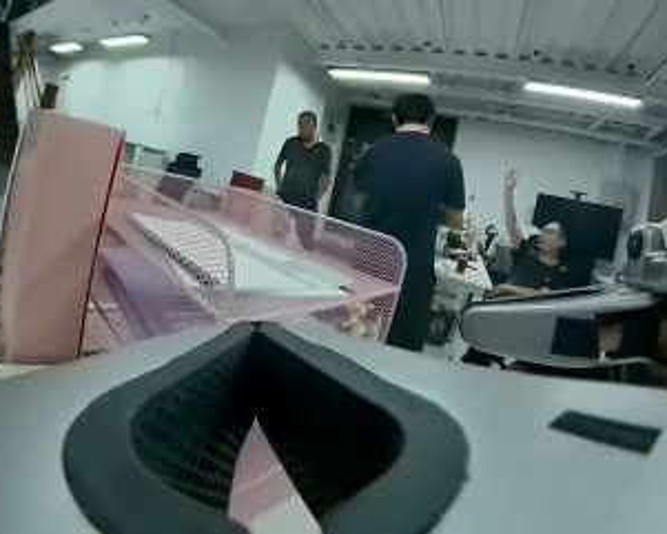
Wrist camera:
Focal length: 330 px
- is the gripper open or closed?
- the dark fingers look closed at their tips, with a gap between them lower down.
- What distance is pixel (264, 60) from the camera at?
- 3.20 m
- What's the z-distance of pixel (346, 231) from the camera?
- 0.39 m
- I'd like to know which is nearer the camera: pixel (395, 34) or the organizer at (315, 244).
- the organizer at (315, 244)
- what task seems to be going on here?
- it's not clear, but the gripper is near a pink mesh rack on a pale surface, maybe to work with it or what it holds.
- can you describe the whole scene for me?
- it's an indoor workspace with white walls and strip lights on the ceiling, seen from just above a pale surface with a pink mesh rack on it. three people in dark tops are in the background, one standing with their back to the camera, one standing further off by the wall, and one on the right with an arm raised. there's also a dark screen and some equipment on the right side.
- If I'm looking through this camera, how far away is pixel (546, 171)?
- 4.49 m
